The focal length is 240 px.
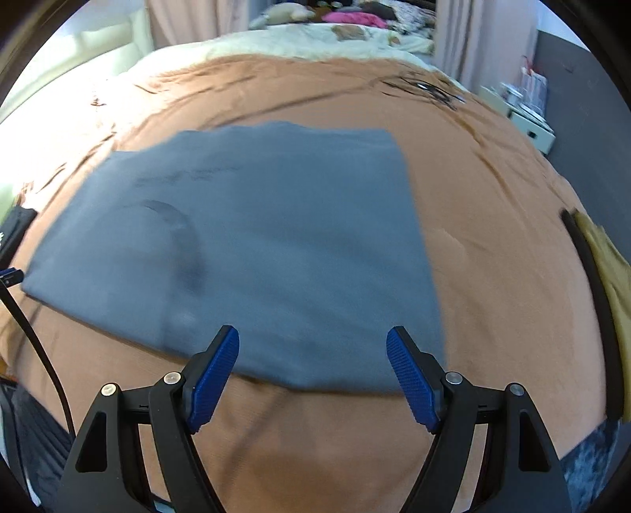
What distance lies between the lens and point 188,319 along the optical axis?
0.180m

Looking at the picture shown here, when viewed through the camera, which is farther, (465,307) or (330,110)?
(330,110)

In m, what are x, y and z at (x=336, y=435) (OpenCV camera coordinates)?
(0.019, 0.124, 0.150)

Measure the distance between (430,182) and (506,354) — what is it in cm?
24.7

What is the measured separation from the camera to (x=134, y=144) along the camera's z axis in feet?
1.408

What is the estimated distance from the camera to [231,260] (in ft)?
0.687

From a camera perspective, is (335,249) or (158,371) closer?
(158,371)

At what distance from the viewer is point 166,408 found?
0.186 ft

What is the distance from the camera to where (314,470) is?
13.3 cm

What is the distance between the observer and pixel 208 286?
198 mm

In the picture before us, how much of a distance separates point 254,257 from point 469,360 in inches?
8.47

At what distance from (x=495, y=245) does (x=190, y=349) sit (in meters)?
0.347

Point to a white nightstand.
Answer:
(529, 126)

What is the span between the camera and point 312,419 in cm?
15.6

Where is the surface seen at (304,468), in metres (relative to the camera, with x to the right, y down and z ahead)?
(-0.005, 0.145, 0.134)

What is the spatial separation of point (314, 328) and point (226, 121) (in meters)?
0.446

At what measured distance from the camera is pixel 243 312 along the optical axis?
189 millimetres

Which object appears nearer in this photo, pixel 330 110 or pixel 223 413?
pixel 223 413
